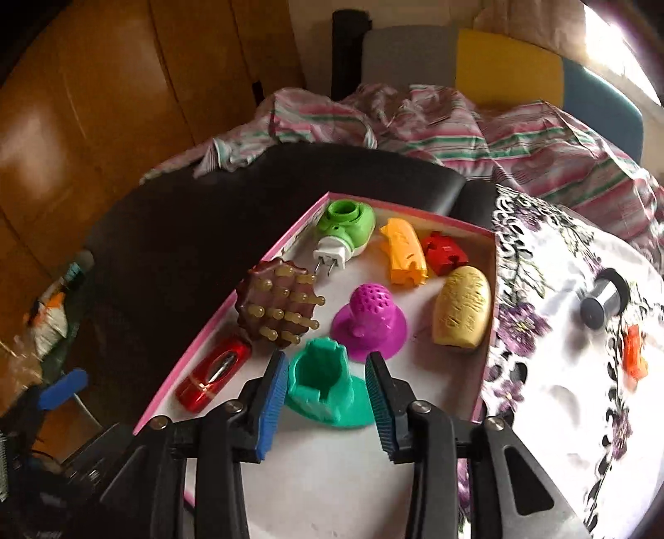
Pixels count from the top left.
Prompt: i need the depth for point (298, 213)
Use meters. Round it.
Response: Approx. 0.32 meters

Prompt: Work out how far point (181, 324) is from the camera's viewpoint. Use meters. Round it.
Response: Approx. 0.23 meters

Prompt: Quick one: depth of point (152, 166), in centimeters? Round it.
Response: Approx. 71 centimeters

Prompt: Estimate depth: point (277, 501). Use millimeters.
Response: Approx. 119 millimeters

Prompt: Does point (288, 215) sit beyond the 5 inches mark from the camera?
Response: Yes

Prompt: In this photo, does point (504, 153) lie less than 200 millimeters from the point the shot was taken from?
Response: No

